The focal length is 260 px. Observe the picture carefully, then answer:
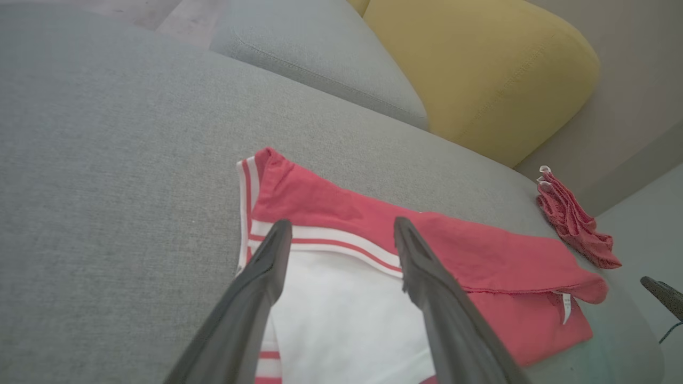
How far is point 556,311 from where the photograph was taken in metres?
0.282

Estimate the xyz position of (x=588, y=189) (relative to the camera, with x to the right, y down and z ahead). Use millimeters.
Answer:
(663, -37, 671)

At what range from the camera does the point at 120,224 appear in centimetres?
15.3

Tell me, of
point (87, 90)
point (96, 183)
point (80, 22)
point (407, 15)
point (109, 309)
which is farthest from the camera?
point (407, 15)

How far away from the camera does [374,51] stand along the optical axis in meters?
0.792

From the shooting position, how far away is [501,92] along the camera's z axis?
0.624 m

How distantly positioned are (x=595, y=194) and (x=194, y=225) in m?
0.955

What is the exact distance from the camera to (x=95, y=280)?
13.2 cm

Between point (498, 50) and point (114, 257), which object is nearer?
point (114, 257)

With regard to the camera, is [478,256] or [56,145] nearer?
[56,145]

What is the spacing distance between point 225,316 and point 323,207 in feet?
0.435

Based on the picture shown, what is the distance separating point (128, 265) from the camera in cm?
14.3

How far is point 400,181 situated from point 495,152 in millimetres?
591

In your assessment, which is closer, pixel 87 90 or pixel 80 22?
pixel 87 90

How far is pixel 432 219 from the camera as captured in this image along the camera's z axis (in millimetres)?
251

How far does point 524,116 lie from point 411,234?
2.514 feet

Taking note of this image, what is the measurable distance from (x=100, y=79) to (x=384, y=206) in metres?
0.276

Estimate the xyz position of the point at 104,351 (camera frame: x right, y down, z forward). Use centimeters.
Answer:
(-11.4, 7.2, 11.9)

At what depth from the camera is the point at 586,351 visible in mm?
297

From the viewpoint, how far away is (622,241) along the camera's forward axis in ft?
2.345

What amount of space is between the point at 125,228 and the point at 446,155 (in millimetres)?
439

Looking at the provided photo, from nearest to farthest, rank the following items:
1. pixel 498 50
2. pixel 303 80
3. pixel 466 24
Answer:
pixel 303 80 < pixel 498 50 < pixel 466 24

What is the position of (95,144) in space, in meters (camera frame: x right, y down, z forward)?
(-0.173, -0.041, 0.176)
